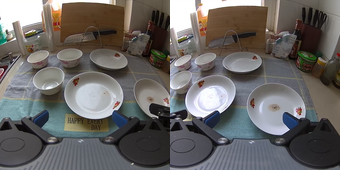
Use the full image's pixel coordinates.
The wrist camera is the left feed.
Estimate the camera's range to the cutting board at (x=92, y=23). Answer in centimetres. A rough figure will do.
45 cm
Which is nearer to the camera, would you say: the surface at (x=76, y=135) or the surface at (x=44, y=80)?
the surface at (x=76, y=135)
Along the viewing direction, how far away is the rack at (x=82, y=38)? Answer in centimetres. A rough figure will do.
48 cm
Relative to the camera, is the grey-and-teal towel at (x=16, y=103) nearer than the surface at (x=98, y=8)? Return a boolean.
true
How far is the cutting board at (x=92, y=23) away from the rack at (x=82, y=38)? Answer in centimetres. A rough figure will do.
11 cm
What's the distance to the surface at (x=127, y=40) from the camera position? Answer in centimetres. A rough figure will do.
52 cm
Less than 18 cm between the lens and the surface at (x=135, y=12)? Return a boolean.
false
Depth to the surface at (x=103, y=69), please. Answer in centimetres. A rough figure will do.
42 cm
